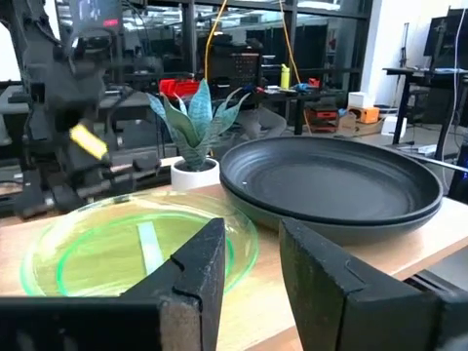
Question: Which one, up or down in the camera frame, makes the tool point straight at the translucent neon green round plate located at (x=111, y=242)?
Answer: Down

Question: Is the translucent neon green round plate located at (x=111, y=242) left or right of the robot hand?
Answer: Left

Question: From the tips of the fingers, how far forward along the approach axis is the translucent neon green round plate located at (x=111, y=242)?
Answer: 11.9 centimeters

